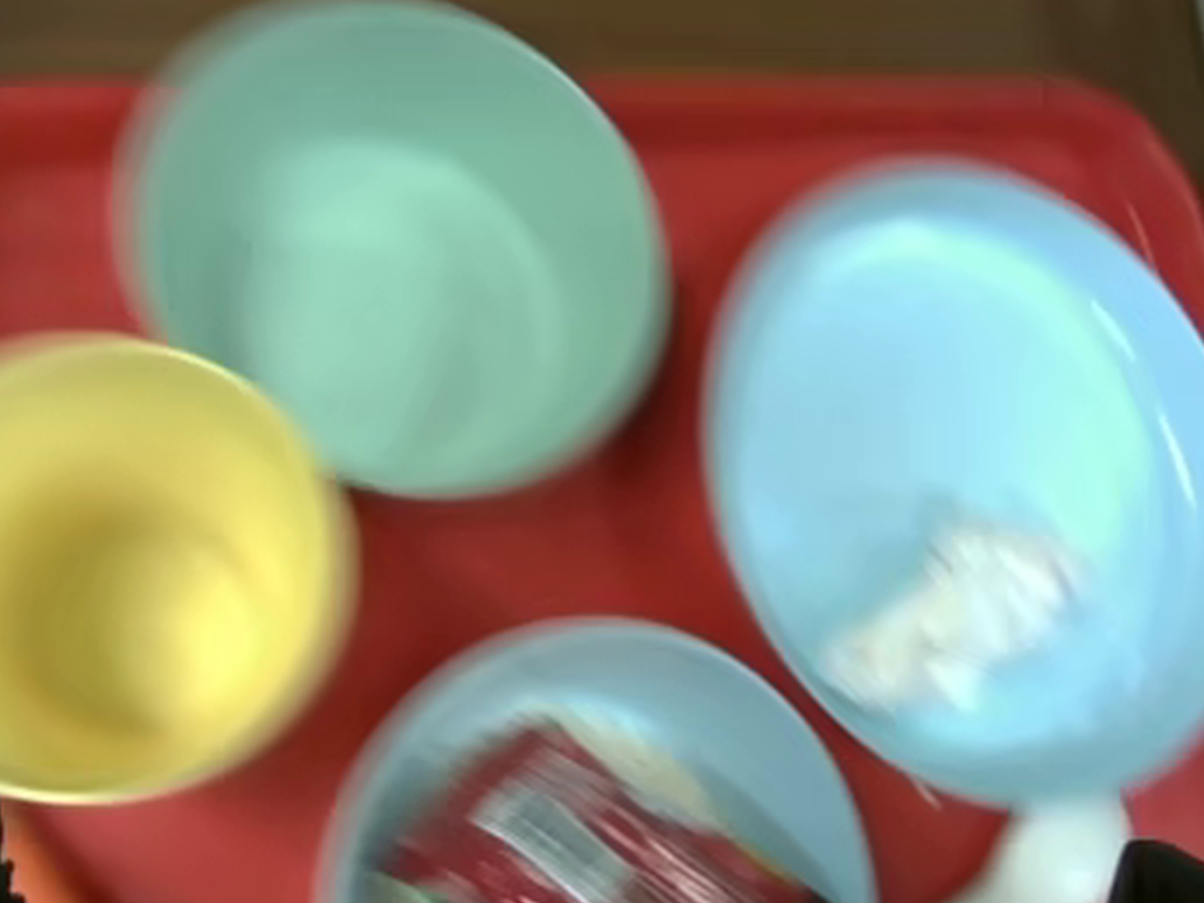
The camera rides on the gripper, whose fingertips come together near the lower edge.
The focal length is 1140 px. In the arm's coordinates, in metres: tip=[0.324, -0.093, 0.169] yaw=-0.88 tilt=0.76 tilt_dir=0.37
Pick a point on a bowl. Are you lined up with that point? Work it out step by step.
Bowl: at (393, 229)
Where the gripper would land if it went straight down: (345, 835)
Gap right in the image ≈ 0.007 m
Gap up in the image ≈ 0.154 m
Image right, in the arm's axes = (cos(yaw), sin(yaw)) = (cos(-0.88), sin(-0.88)) = (0.637, -0.771)
Image up, in the arm's axes = (-sin(yaw), cos(yaw)) = (0.771, 0.637)
Move = gap right · image right + gap up · image up = 0.007 · (0.637, -0.771) + 0.154 · (0.771, 0.637) = (0.123, 0.093) m
New position = tip + move = (0.324, -0.093) + (0.123, 0.093) = (0.447, 0.000) m
Length of the move = √(0.123² + 0.093²) = 0.154 m
Lined up (within 0.02 m)? 0.154 ≥ 0.02, so no
